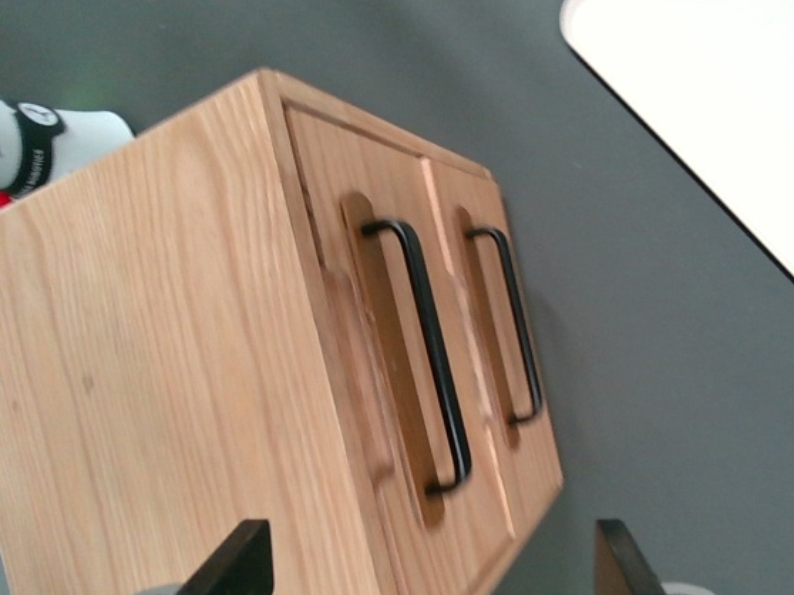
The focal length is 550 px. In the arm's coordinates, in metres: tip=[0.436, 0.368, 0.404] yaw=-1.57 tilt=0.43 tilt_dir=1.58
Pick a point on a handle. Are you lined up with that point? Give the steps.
Handle: pixel (419, 276)
Spot straight below the gripper: (635, 340)
Offset right in the picture ≈ -0.083 m
Offset up in the picture ≈ 0.069 m
Picture right, in the arm's axes = (cos(yaw), sin(yaw)) = (cos(-1.57), sin(-1.57)) = (0.001, -1.000)
Picture up, in the arm's axes = (-sin(yaw), cos(yaw)) = (1.000, 0.001)
Move = offset right × picture right + offset up × picture up = -0.083 × (0.001, -1.000) + 0.069 × (1.000, 0.001) = (0.069, 0.083) m
Target = tip + move = (0.436, 0.368) + (0.069, 0.083) = (0.505, 0.451) m
Distance to move = √(0.069² + 0.083²) = 0.108 m
Lined up (within 0.02 m)? 0.108 ≥ 0.02, so no
